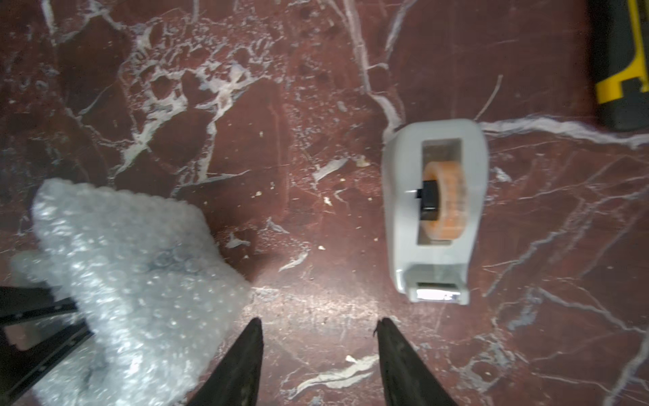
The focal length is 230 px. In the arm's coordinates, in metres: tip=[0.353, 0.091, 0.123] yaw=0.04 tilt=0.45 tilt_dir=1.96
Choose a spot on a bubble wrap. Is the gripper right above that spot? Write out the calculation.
Bubble wrap: at (149, 281)
Going straight down, the gripper lands at: (340, 255)
Gap right in the image: about -0.105 m
Gap up in the image: about 0.004 m
Image right, in the arm's axes = (cos(yaw), sin(yaw)) = (cos(0.04), sin(0.04)) = (0.999, 0.040)
Image up, in the arm's axes = (-sin(yaw), cos(yaw)) = (-0.040, 0.999)
Move = gap right * image right + gap up * image up = -0.105 * (0.999, 0.040) + 0.004 * (-0.040, 0.999) = (-0.105, 0.000) m
Goal = tip + move = (0.353, 0.091) + (-0.105, 0.000) = (0.248, 0.091) m
Distance to move = sqrt((-0.105)^2 + 0.000^2) = 0.105 m
Lined up (within 0.02 m)? 0.105 >= 0.02, so no
